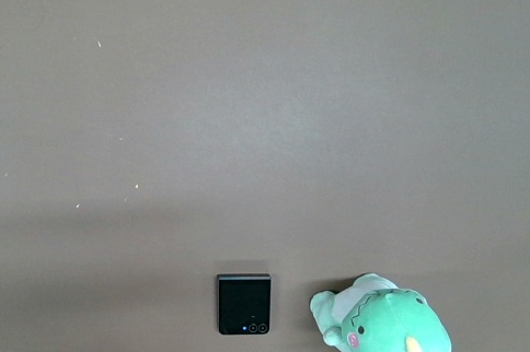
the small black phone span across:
2.7 inches
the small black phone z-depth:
22.6 inches
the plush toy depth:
16.3 inches
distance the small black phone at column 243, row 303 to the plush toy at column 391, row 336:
8.3 inches
